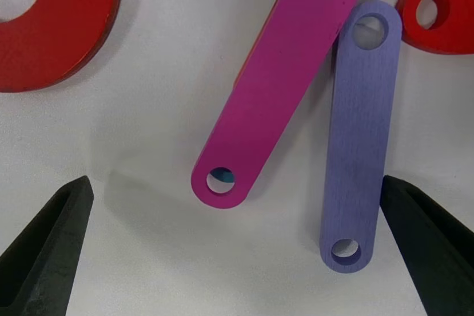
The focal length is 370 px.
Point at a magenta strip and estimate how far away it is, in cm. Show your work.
Pixel: (271, 97)
Edges: (235, 79), (295, 110)
Size in the image = sqrt((295 - 235)^2 + (110 - 79)^2) = 68 px
True size ≈ 2.1 cm
Distance = focal length * true size / size in the image = 370 * 2.1 / 68 = 11.4 cm
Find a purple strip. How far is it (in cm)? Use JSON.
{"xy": [357, 143], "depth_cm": 12.2}
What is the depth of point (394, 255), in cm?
14.1
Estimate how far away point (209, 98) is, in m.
0.123
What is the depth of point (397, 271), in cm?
14.3
